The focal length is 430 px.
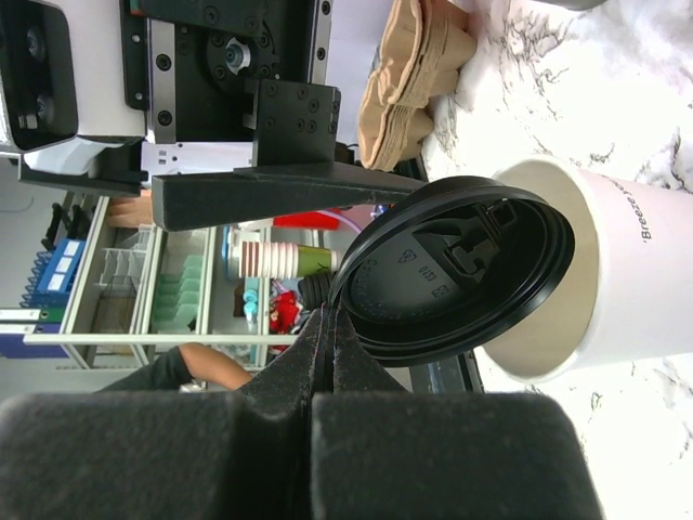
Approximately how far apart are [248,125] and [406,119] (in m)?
0.33

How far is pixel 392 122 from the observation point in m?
0.48

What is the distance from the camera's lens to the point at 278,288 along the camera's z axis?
7.985 ft

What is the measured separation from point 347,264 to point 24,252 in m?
2.94

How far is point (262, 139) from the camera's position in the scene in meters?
0.19

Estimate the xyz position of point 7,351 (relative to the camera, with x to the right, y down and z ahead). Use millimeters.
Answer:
(-1755, 458, 2153)

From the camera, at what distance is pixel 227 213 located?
170 millimetres

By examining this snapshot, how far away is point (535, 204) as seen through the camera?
0.479 ft

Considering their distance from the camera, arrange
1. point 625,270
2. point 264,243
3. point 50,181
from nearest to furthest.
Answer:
point 625,270 → point 50,181 → point 264,243

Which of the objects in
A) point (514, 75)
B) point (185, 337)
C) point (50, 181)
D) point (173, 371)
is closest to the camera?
point (514, 75)

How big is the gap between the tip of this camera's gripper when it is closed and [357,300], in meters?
0.01

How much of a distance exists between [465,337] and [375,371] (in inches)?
3.99

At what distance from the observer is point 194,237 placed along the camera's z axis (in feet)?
8.48

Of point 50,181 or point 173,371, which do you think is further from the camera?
point 173,371

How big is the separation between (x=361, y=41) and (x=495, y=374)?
2.030ft

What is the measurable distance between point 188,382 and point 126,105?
1410 millimetres

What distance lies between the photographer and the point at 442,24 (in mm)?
387

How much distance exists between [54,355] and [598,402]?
2656 millimetres

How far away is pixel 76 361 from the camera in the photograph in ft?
7.38

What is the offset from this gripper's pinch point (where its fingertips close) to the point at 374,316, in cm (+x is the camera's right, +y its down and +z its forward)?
(1.6, 0.2, 2.0)

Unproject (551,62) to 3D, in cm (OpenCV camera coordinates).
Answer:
(15.0, -14.8, 31.3)

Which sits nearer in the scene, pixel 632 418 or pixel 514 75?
pixel 632 418

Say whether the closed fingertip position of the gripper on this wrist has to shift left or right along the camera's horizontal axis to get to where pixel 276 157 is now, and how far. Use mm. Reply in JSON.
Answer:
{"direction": "left", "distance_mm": 28}

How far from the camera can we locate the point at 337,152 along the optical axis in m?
0.57

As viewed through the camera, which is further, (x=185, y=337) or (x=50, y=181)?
(x=185, y=337)

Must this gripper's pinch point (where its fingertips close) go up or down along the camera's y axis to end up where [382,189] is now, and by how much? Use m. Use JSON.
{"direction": "up", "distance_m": 0.050}

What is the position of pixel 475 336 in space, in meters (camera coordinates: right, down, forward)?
(0.054, 0.031, 0.180)
